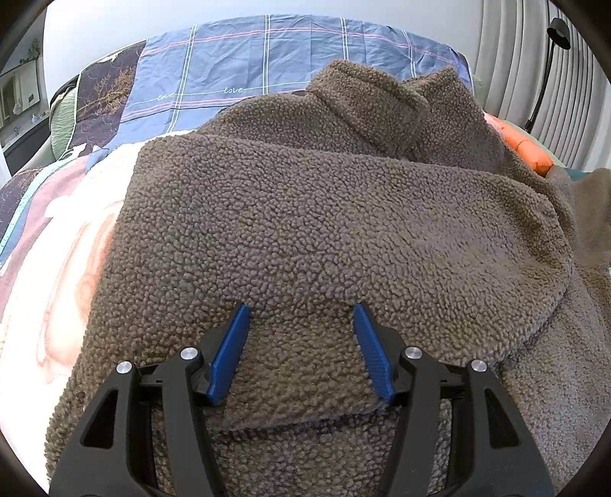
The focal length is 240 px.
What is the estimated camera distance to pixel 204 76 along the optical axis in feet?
2.084

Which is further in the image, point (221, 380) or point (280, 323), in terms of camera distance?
point (280, 323)

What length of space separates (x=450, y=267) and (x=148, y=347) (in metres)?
0.169

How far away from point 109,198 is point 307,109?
0.977 ft

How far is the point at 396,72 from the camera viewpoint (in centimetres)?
72.6

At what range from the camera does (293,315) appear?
11.3 cm

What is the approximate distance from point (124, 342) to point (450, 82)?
0.374 m

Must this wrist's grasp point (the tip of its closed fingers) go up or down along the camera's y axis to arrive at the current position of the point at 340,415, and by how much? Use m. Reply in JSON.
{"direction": "down", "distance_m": 0.034}

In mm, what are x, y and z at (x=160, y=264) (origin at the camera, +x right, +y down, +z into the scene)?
(-75, 7, 108)

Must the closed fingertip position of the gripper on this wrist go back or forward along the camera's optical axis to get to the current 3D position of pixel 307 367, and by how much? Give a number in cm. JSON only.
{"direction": "back", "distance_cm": 3.4}

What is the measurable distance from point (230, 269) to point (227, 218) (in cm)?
3.1

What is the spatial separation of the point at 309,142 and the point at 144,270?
17.0 cm

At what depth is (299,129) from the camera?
0.199 m

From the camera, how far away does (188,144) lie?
152 millimetres

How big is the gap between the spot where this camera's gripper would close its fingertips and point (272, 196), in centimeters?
7.0

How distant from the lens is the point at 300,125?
198mm

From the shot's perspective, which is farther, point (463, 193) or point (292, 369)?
point (463, 193)

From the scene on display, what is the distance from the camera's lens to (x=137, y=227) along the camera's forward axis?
0.113 metres

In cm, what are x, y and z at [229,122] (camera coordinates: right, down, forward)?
(-6.9, -12.0, 19.1)

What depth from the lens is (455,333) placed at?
100mm

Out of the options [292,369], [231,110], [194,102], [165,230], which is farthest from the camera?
[194,102]

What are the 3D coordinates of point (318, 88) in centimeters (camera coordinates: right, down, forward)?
(1.5, -16.7, 20.4)

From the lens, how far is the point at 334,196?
14.3 cm

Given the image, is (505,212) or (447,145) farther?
(447,145)

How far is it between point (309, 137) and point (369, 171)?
0.249 ft

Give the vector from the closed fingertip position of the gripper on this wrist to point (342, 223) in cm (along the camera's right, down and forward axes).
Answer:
(2.3, -5.0, 0.4)

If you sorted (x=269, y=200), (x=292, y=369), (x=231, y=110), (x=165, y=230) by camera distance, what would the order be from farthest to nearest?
1. (x=231, y=110)
2. (x=269, y=200)
3. (x=165, y=230)
4. (x=292, y=369)
